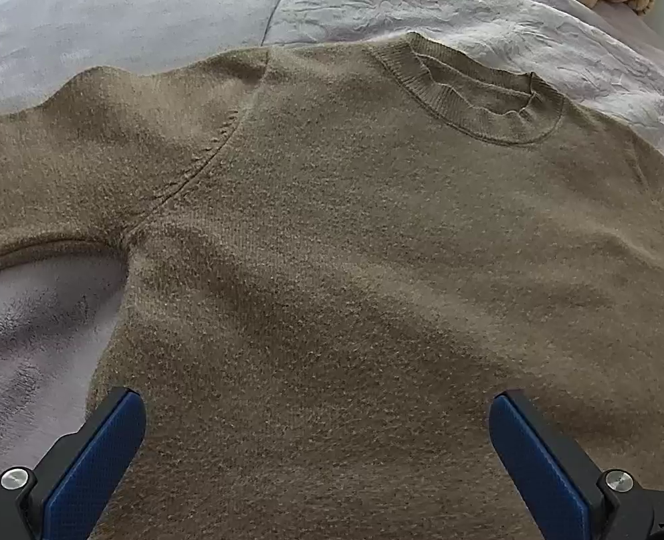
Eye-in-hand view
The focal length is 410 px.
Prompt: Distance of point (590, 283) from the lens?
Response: 8.3 inches.

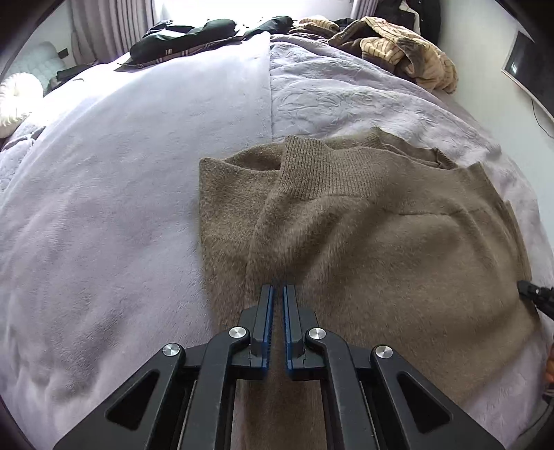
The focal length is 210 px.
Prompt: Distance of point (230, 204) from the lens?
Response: 5.9 inches.

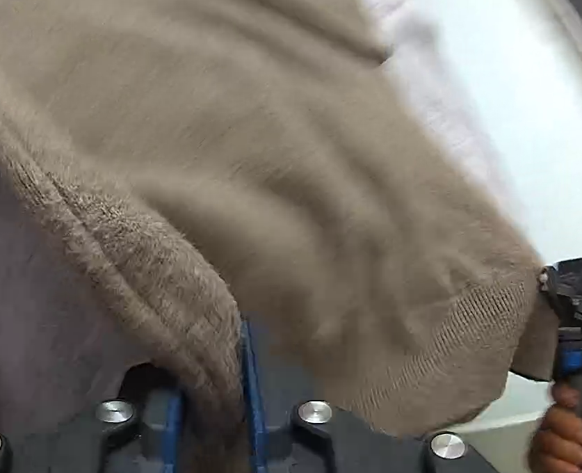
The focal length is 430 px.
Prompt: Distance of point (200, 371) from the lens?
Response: 3.6 inches.

